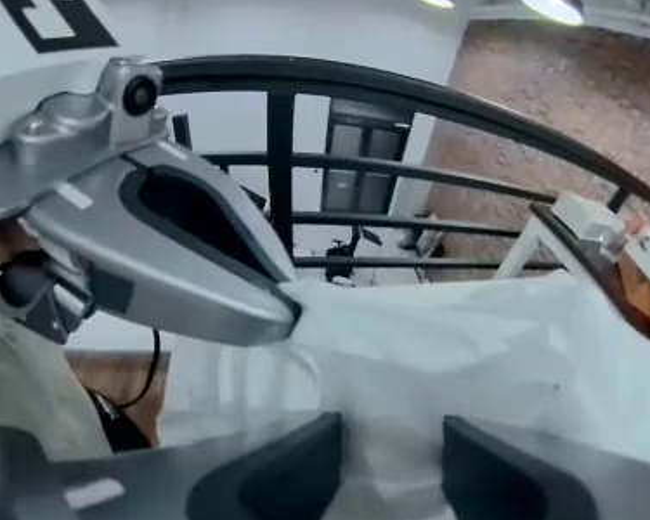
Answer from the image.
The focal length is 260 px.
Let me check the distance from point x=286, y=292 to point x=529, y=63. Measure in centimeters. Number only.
475.1
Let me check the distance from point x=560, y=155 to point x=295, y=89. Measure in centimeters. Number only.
81.1
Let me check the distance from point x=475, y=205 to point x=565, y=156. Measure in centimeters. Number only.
380.1
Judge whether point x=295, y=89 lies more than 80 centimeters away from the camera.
No
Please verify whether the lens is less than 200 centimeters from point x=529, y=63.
No
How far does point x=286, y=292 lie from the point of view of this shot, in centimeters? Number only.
11.0
